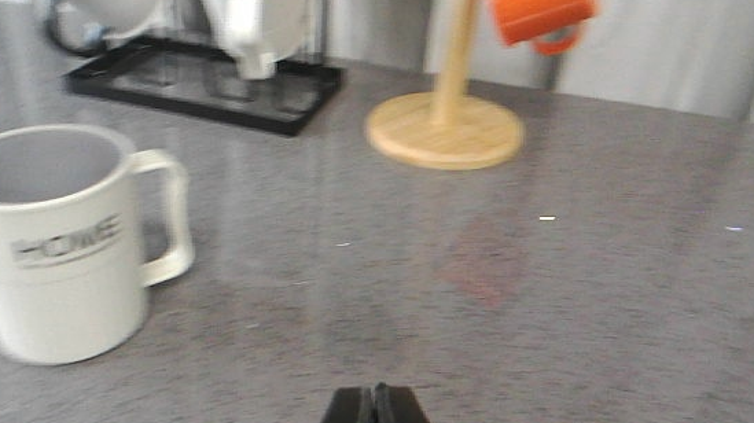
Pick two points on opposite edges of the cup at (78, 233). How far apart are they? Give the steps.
True size ≈ 12.4 cm
Edges: (43, 125), (116, 345)
Size in the image = √((116 - 43)² + (345 - 125)²) = 232 px
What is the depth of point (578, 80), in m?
0.67
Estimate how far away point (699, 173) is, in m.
0.56
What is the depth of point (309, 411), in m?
0.34
